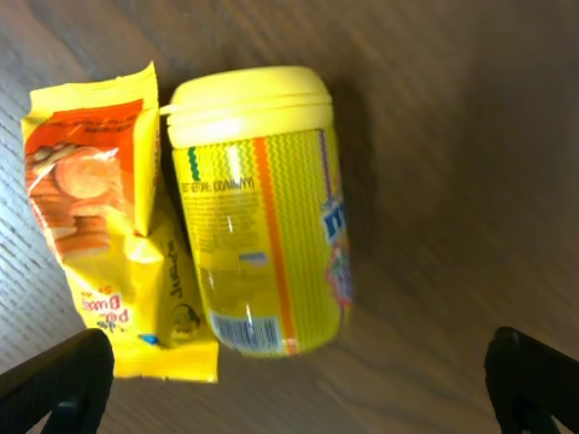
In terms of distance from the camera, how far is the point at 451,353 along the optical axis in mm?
214

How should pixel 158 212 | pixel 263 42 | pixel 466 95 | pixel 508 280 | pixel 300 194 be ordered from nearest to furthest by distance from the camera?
pixel 300 194 → pixel 158 212 → pixel 263 42 → pixel 466 95 → pixel 508 280

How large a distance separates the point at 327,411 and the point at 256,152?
154 mm

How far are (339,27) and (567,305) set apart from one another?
20.1 cm

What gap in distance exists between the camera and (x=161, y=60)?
0.160 metres

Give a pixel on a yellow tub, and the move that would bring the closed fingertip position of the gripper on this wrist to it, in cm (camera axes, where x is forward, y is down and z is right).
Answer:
(261, 206), offset (2.5, -3.8, -0.9)

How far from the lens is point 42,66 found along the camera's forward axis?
0.152 meters

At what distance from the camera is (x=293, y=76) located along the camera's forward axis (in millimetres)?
122

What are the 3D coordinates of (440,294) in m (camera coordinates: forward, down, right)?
(0.205, 0.041, 0.080)

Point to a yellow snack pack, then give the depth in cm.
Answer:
[103,206], 13.4 cm

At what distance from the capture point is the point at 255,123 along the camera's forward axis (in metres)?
0.116

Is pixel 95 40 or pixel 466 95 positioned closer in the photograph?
pixel 95 40

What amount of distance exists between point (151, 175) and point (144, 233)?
21 mm

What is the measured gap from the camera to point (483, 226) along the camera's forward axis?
202 millimetres

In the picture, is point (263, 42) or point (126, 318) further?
point (263, 42)

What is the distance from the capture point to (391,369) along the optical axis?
0.209 m

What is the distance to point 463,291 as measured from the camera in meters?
0.208

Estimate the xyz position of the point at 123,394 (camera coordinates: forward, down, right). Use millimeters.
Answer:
(183, 83, -78)
